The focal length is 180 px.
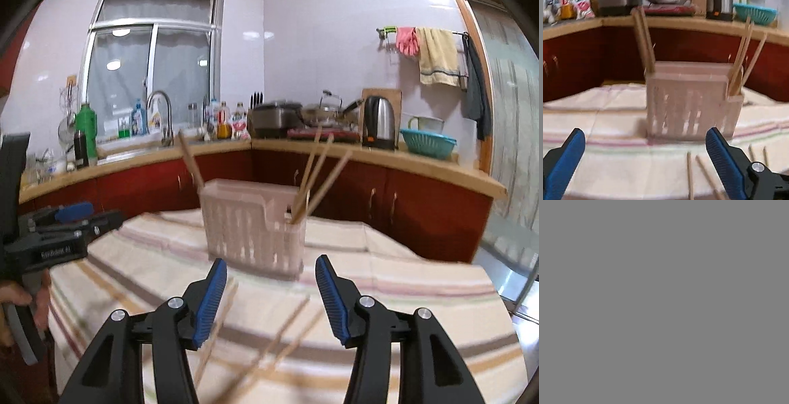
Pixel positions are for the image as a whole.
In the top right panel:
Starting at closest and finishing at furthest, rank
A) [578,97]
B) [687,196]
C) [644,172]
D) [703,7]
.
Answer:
[687,196], [644,172], [578,97], [703,7]

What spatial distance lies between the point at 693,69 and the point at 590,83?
2.452 ft

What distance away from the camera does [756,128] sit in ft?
1.297

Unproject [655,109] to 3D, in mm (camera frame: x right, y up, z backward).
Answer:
(-18, -17, -317)

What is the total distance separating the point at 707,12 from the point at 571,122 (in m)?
0.811

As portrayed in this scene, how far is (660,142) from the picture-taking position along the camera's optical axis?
1.167 feet

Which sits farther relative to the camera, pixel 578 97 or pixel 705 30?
pixel 705 30

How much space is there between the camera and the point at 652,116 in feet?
1.069

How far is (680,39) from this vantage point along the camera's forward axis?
77.8 cm

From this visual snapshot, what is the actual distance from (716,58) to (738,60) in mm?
440

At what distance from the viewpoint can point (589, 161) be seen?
11.66 inches

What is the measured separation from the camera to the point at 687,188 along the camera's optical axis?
0.264 metres

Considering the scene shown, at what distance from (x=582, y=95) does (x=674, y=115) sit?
0.354 metres

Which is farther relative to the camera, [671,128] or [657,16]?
[657,16]

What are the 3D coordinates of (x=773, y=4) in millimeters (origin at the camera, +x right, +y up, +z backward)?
(767, 625, -960)

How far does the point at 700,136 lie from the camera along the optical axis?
347 millimetres

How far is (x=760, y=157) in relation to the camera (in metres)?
0.318
